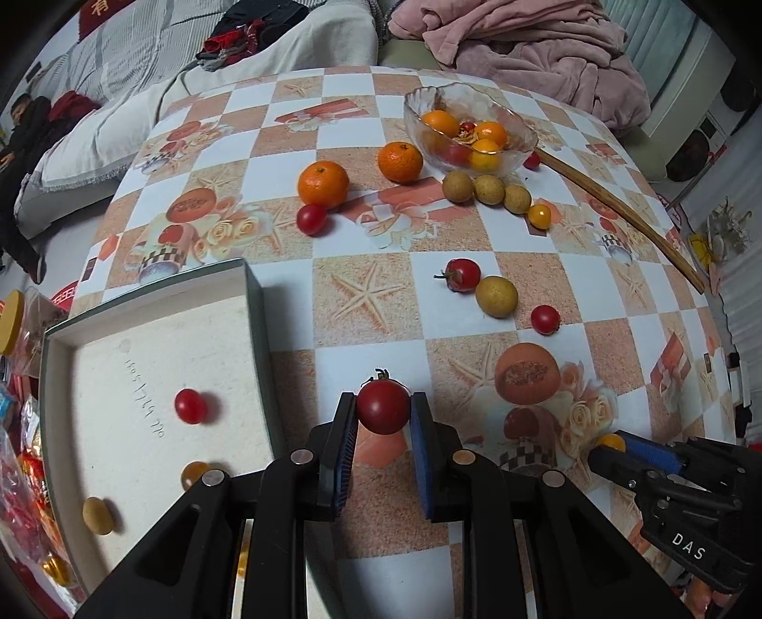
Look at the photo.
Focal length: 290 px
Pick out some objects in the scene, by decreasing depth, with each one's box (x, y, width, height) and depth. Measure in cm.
1. clear glass bowl: [404, 82, 134, 95], 24.0 cm
2. orange tangerine: [474, 121, 34, 28], 22.1 cm
3. orange tangerine: [421, 110, 39, 28], 22.0 cm
4. orange tangerine: [526, 203, 25, 27], 20.6 cm
5. orange tangerine: [470, 140, 31, 32], 19.2 cm

